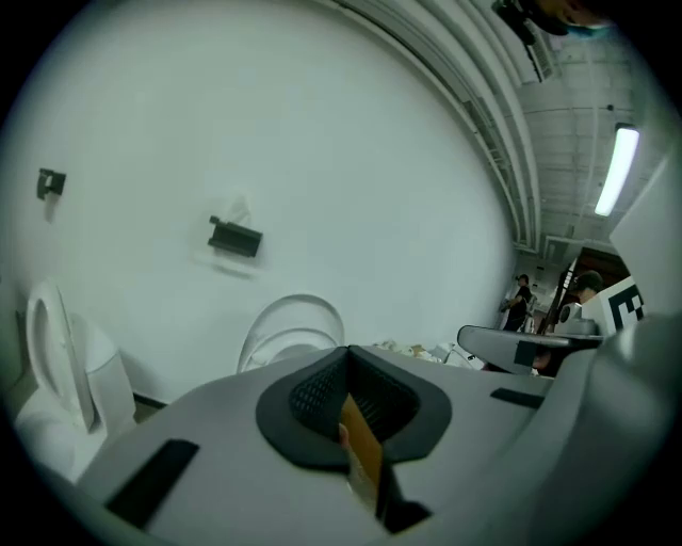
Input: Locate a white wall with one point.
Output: (320,140)
